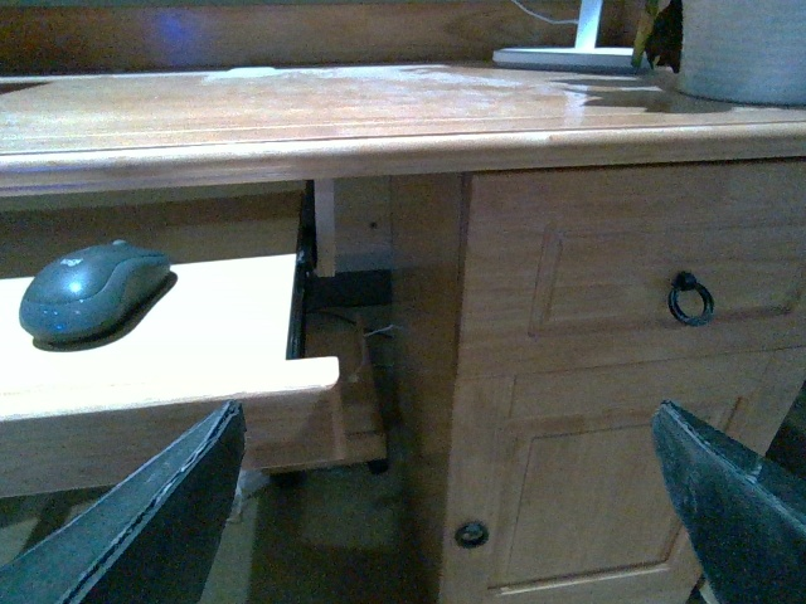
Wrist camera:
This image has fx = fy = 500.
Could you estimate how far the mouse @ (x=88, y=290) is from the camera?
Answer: Close to 26.2 centimeters.
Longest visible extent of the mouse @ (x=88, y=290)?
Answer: I'd say 8.7 centimeters.
